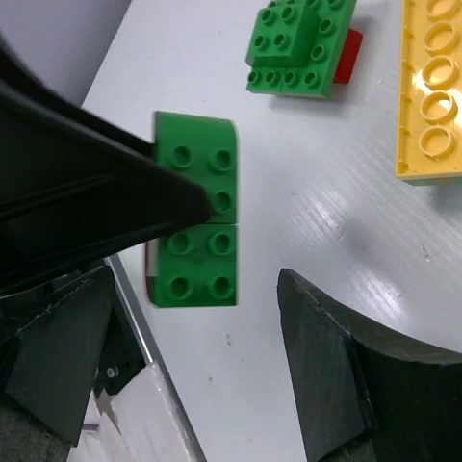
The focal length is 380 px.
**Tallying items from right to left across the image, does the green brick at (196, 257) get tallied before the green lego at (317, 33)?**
no

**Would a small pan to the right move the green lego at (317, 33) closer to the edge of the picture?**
no

